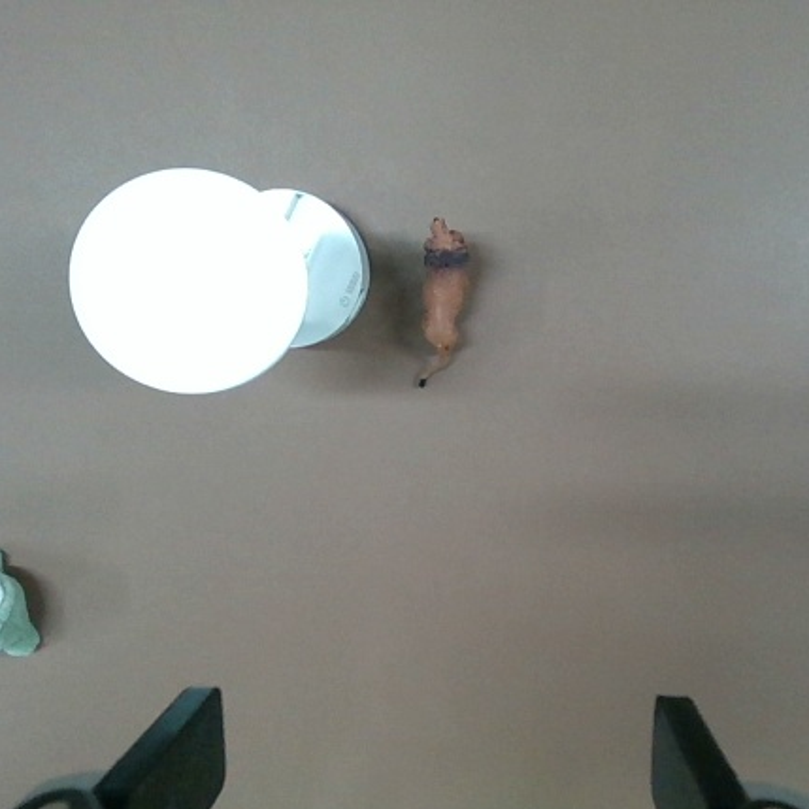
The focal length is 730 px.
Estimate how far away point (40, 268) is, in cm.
58.1
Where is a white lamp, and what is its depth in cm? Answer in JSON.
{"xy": [204, 274], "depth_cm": 37.1}
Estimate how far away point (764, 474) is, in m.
0.625
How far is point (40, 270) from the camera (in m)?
0.582
